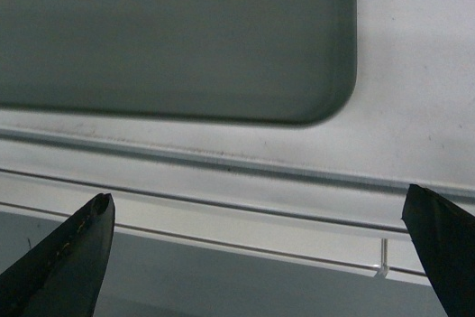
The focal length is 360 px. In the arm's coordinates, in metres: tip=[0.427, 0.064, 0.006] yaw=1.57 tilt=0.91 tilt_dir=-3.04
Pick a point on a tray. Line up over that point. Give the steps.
Tray: at (138, 24)
Spot straight below the gripper: (268, 232)
Offset right in the image ≈ -0.079 m
Offset up in the image ≈ 0.127 m
Image right, in the arm's axes = (cos(yaw), sin(yaw)) = (cos(1.57), sin(1.57)) = (0.001, 1.000)
Image up, in the arm's axes = (-sin(yaw), cos(yaw)) = (-1.000, 0.001)
Move = offset right × image right + offset up × image up = -0.079 × (0.001, 1.000) + 0.127 × (-1.000, 0.001) = (-0.127, -0.079) m
Target = tip + move = (0.427, 0.064) + (-0.127, -0.079) = (0.300, -0.015) m
Distance to move = √((-0.127)² + (-0.079)²) = 0.150 m
Lined up already (within 0.02 m)? 0.150 ≥ 0.02, so no
